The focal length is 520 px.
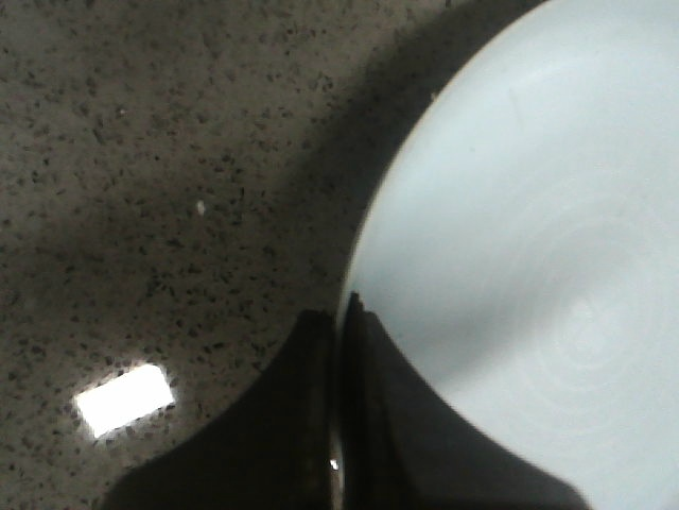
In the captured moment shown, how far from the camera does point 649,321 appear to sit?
0.556ft

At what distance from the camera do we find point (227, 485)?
0.188 feet

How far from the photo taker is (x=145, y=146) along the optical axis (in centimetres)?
14.3

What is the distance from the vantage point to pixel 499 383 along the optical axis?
0.158 metres

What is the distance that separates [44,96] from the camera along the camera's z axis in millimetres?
137

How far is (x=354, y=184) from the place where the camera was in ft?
0.505

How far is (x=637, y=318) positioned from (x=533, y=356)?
0.038 m

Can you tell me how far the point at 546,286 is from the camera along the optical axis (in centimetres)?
15.8

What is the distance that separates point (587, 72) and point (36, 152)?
15.0 cm

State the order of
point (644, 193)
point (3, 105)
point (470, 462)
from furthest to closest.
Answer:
point (644, 193) → point (3, 105) → point (470, 462)

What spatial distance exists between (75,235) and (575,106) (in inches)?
5.58

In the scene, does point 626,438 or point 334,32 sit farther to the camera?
point 626,438

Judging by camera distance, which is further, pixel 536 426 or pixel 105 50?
pixel 536 426

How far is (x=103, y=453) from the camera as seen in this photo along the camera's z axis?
0.471 ft

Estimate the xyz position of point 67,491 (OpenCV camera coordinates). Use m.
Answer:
(-0.074, 0.070, 0.142)

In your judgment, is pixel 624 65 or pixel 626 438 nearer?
pixel 624 65

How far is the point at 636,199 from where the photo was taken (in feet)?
0.527

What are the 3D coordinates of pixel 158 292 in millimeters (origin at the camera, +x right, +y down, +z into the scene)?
(-50, 17, 145)

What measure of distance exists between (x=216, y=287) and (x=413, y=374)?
0.245 feet

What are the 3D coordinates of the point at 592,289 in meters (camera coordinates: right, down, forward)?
(0.078, 0.018, 0.162)

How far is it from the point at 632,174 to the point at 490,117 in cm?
5.3

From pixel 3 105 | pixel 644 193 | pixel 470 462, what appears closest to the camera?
pixel 470 462

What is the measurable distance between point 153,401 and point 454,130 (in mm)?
111
